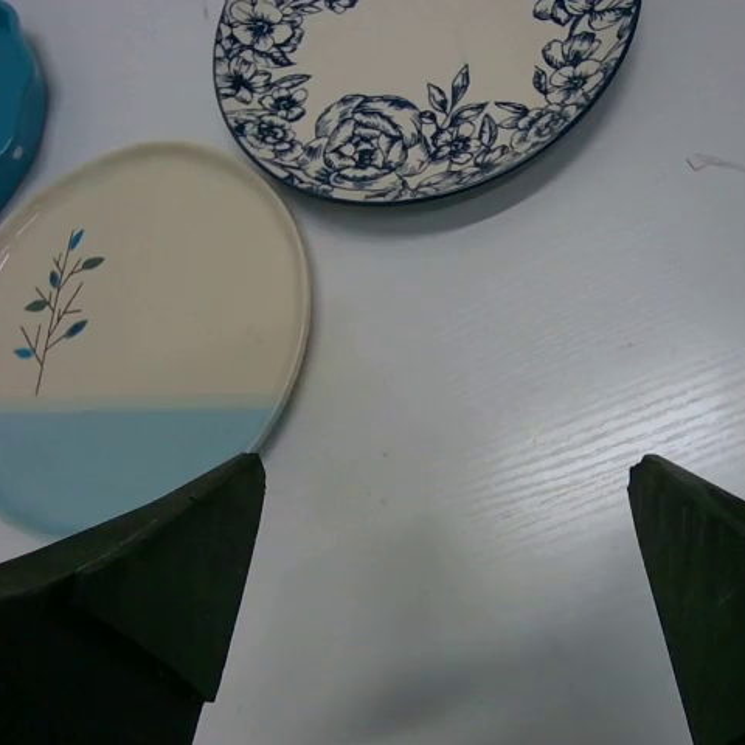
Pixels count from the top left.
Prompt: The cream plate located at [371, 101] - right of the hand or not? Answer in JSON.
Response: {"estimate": false}

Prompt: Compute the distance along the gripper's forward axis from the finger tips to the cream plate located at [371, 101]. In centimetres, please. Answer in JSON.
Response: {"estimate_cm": 22.9}

